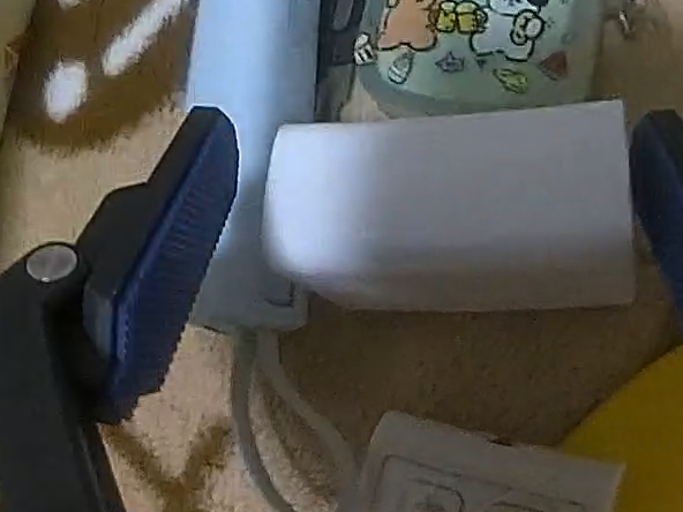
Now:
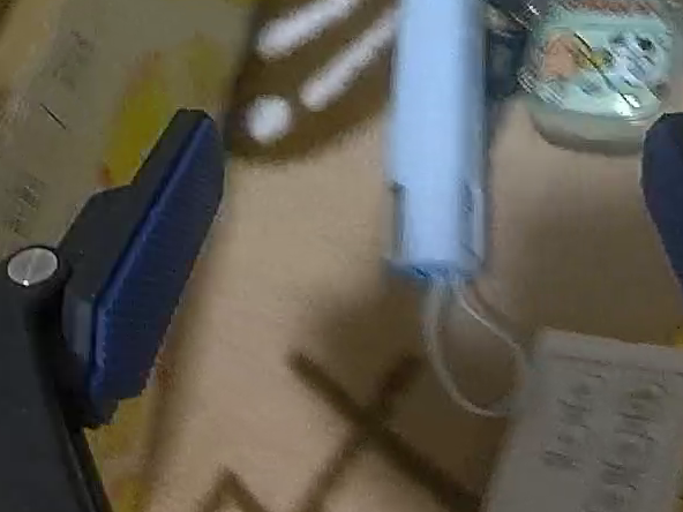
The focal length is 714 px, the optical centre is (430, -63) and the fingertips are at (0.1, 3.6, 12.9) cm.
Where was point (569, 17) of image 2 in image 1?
out of view
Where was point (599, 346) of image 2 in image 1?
[455, 446]
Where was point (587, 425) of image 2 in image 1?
out of view
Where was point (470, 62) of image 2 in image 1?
[287, 18]
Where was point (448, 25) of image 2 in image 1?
out of view
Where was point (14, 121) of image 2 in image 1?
out of view
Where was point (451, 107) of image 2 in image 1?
[254, 87]
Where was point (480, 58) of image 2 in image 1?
[310, 8]
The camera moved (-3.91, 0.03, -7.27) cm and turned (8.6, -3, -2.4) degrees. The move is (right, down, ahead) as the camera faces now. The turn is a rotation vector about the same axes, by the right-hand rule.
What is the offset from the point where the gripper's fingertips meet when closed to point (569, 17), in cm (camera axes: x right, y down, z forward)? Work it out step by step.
In image 1: out of view, so can't triangulate
Depth ≈ 22.9 cm
Right of the camera = (x - centre x) * depth / focal length = (569 - 430) * 22.9 / 714 = 4.5 cm
Down from the camera = (y - centre y) * depth / focal length = (17 - (-63)) * 22.9 / 714 = 2.6 cm
From the fingertips = (right, down, depth) - fingertips = (4.5, 2.6, 22.9) - (0.1, 3.6, 12.9) = (4.4, -1.0, 10.0) cm
Between the fingers? no
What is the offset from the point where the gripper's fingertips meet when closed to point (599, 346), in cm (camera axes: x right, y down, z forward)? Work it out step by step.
In image 1: (455, 446)
Lens distortion: too large to triangulate
Depth ≈ 16.3 cm
Right of the camera ≈ 4.5 cm
Down from the camera ≈ 10.9 cm
From the fingertips = (right, down, depth) - fingertips = (4.5, 10.9, 16.3) - (0.1, 3.6, 12.9) = (4.4, 7.3, 3.4) cm
Between the fingers? no
